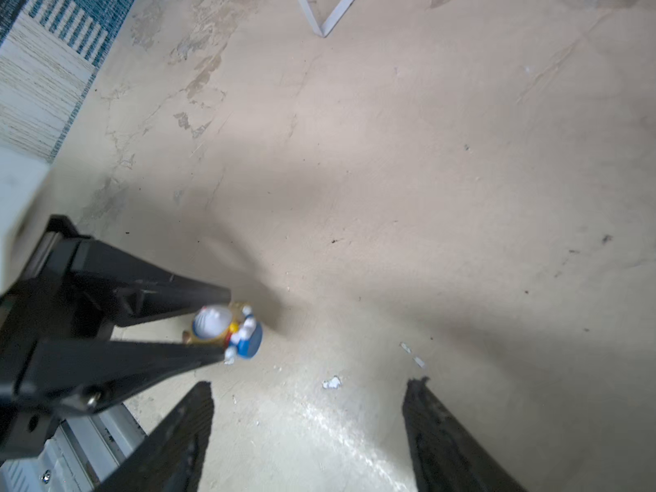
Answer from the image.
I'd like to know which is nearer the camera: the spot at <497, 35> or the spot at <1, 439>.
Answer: spot at <1, 439>
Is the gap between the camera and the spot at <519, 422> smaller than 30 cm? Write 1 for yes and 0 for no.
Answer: 1
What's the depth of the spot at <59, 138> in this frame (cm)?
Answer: 49.3
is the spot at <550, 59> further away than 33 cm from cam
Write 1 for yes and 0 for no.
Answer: 0
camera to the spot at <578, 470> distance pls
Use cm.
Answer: 12.1
